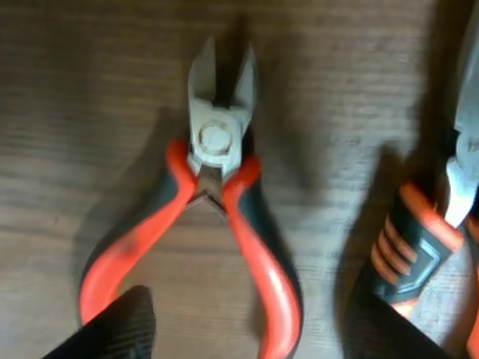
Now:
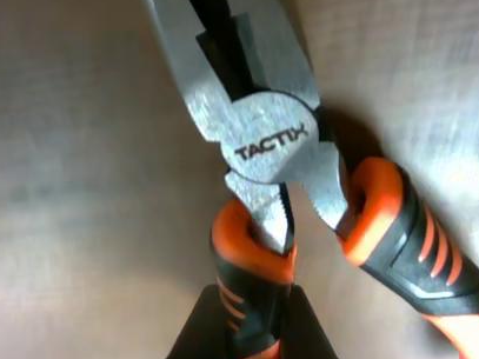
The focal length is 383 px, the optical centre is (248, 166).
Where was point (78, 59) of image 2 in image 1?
[327, 147]
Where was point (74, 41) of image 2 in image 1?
[332, 137]
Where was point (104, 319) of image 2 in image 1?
[219, 330]
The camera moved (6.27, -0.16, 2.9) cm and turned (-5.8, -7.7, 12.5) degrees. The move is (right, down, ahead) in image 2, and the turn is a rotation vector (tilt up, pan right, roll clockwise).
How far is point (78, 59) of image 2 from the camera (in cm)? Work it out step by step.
Match in image 1: (327, 147)
Lens distortion: small
Without the rotation = (327, 147) rotated by (5.8, 7.7, -12.5) degrees = (373, 83)
Parallax in x = 373 - 78 = 295 px
Pixels from centre = 373 - 248 = 125 px
Depth = (focal length × move right - pixels from centre × move ahead) / parallax = (383 × 6.27 - 125 × 2.9) / 295 = (2401.41 - 362.5) / 295 = 2038.91 / 295 = 6.9 cm
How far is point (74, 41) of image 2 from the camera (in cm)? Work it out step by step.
Match in image 1: (332, 137)
Lens distortion: small
Without the rotation = (332, 137) rotated by (5.8, 7.7, -12.5) degrees = (376, 72)
Parallax in x = 376 - 74 = 302 px
Pixels from centre = 376 - 248 = 128 px
Depth = (focal length × move right - pixels from centre × move ahead) / parallax = (383 × 6.27 - 128 × 2.9) / 302 = (2401.41 - 371.2) / 302 = 2030.21 / 302 = 6.7 cm
